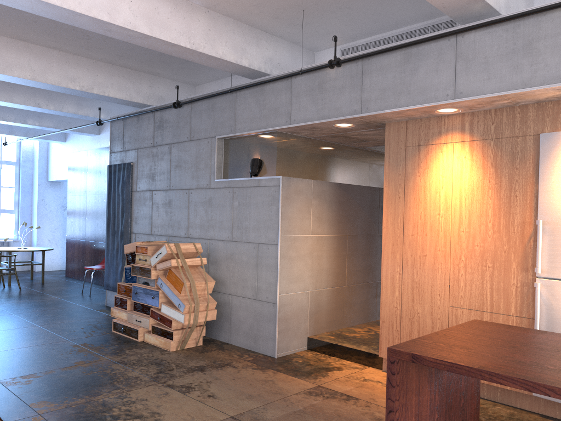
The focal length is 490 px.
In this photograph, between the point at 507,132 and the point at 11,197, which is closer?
the point at 507,132

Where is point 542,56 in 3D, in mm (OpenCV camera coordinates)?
(1868, -1278, 3763)

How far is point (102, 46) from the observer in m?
6.76

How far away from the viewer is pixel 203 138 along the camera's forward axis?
6.76m

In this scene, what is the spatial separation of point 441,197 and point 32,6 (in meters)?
4.18

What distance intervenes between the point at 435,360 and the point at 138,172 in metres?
6.61

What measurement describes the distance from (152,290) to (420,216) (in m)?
3.49

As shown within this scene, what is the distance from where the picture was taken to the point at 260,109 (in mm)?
5966

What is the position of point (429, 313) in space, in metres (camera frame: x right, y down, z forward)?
(1.30, 0.94, 4.91)

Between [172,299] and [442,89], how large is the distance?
12.7 ft

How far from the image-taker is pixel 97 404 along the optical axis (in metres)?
4.18

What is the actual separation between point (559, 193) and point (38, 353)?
5.72 m

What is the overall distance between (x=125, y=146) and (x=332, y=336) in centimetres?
485

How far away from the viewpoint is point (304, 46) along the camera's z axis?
6.53 metres

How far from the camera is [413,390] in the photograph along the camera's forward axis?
276cm

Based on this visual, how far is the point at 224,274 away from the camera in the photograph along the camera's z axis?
6391mm

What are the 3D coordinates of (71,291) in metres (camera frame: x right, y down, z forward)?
(-4.80, 1.47, 10.15)

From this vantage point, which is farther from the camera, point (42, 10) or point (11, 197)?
point (11, 197)

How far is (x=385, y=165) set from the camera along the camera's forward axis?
17.4 ft

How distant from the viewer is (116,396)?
14.4ft

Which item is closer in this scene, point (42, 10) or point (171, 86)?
point (42, 10)

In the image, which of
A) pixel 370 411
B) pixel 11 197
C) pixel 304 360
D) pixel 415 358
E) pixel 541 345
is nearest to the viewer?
pixel 415 358

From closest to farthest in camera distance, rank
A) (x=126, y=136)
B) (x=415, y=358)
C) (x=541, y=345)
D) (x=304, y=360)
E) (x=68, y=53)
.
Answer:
(x=415, y=358) → (x=541, y=345) → (x=304, y=360) → (x=68, y=53) → (x=126, y=136)
